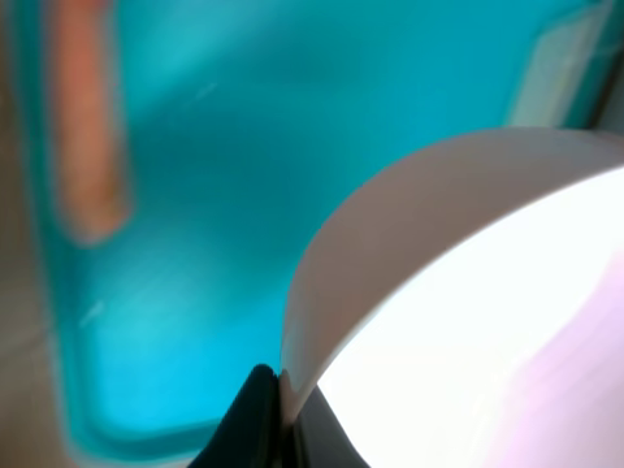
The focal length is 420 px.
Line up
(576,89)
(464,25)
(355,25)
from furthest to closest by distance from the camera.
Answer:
(576,89) → (464,25) → (355,25)

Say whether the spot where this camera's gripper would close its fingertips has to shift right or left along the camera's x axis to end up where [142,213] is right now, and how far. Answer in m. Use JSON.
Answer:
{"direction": "left", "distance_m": 0.077}

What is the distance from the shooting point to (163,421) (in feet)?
0.882

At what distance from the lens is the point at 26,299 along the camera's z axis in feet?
0.665

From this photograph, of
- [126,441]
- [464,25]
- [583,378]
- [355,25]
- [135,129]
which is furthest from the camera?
[126,441]

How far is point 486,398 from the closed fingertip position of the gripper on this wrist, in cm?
7.7

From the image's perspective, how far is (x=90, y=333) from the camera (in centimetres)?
22.3

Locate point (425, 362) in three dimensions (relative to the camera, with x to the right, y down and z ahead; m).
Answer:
(0.035, 0.040, 0.135)

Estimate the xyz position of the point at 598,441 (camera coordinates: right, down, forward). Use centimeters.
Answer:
(7.9, 5.7, 12.1)

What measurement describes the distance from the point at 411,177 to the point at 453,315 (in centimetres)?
5.5

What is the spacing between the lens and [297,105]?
21.4 centimetres

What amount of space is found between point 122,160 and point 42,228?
0.051m

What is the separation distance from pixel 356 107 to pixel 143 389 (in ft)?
0.684

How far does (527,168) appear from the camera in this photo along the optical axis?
0.237 feet

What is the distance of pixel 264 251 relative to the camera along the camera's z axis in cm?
24.3

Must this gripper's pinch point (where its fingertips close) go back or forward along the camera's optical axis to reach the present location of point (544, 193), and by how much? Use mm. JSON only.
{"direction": "back", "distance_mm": 30}

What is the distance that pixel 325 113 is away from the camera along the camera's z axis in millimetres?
222

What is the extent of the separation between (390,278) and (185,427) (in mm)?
263

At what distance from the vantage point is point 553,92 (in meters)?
0.277

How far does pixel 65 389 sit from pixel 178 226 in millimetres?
119

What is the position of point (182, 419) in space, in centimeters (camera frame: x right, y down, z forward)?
(-8.6, 12.3, 27.4)

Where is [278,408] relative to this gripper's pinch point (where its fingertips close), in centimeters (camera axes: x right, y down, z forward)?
(0.2, -0.2, -1.7)

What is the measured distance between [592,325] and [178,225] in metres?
0.177

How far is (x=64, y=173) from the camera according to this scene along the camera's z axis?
0.607 ft

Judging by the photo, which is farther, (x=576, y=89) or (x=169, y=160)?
(x=576, y=89)

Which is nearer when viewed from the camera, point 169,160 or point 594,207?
point 594,207

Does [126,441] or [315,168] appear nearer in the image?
[315,168]
